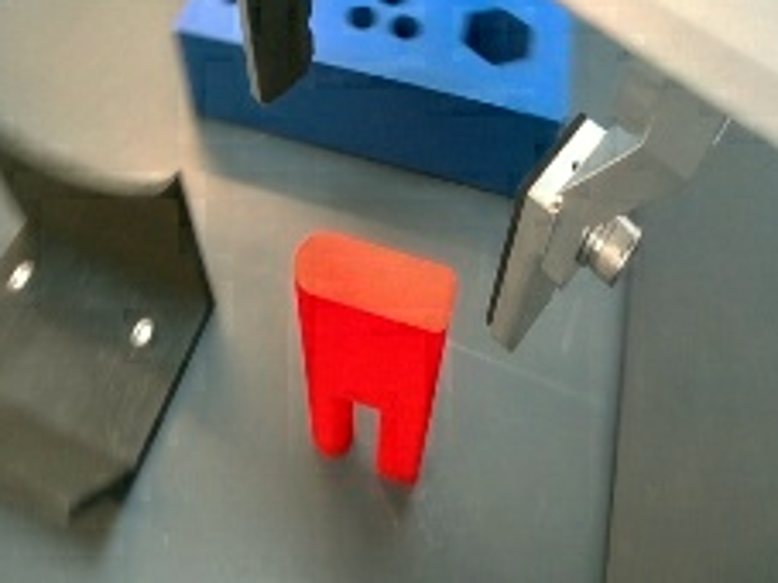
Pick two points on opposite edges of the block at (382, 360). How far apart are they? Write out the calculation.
Real span: about 4.8 cm
Edge pixels: (302, 344), (437, 371)
Apparent span = sqrt((437 - 302)^2 + (371 - 344)^2) = 138 px
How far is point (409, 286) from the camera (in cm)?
17.1
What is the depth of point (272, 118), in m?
0.339
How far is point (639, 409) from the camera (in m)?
0.247
